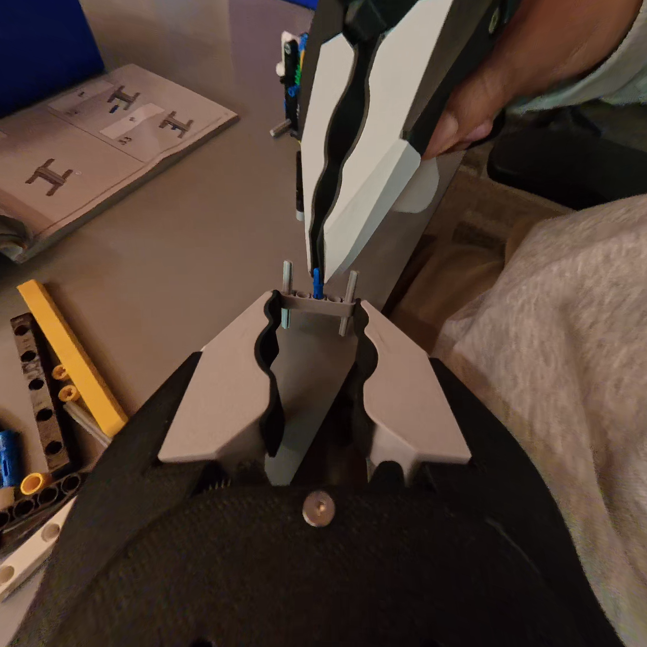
- What depth would a depth sensor at the camera report for the short grey beam located at (316,305) (mm)?
- Approx. 139mm.
- Which is nearer in depth, the spot at pixel (530,38) or the open instruction booklet located at (105,140)?
- The spot at pixel (530,38).
- Camera distance of the blue pin located at (317,281) (mm)?
- Approx. 133mm.
- Can you tell how far the spot at pixel (204,390) is from the camera (mm)?
- Approx. 79mm.
- Find the distance between the short grey beam located at (316,305) and the open instruction booklet located at (105,140). I need it in mm.
- Approx. 220mm.
